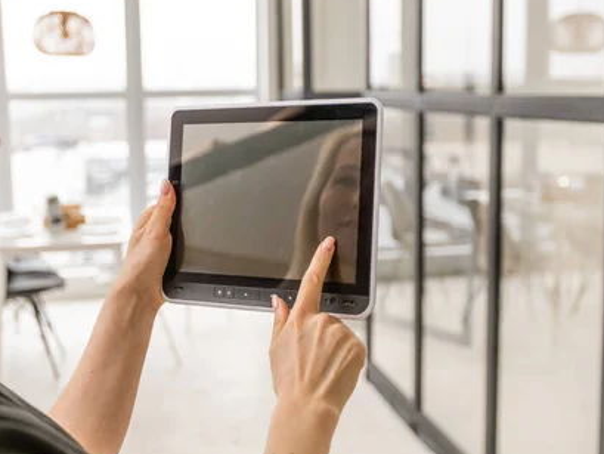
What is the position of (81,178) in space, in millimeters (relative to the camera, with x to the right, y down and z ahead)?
(-1551, -343, 5838)

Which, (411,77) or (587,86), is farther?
(411,77)

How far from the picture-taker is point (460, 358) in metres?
3.21

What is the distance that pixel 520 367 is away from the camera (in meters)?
2.73

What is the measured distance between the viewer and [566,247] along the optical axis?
2467 millimetres

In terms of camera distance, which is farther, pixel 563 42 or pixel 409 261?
pixel 409 261

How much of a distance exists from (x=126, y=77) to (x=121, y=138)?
43 centimetres

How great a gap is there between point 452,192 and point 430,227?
201 mm

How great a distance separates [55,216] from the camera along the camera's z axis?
4.26 meters

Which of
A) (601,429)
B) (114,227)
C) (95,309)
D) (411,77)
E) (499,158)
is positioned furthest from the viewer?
(95,309)

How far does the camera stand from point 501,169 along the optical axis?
269 centimetres

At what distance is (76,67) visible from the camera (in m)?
5.72

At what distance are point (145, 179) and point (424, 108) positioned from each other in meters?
3.10

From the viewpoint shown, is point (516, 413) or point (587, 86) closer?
point (587, 86)

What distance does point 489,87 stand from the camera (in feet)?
9.21

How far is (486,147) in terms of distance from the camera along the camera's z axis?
2880 millimetres

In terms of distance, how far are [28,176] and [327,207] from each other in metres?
5.00

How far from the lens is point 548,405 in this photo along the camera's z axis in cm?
259

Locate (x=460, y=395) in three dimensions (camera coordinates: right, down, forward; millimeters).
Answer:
(597, 636, 3199)

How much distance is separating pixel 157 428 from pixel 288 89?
2.81m

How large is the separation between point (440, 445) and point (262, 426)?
760 millimetres

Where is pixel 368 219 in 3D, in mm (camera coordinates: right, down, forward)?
(86, -10, 1083)

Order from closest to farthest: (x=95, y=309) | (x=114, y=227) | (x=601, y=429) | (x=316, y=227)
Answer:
(x=316, y=227) < (x=601, y=429) < (x=114, y=227) < (x=95, y=309)
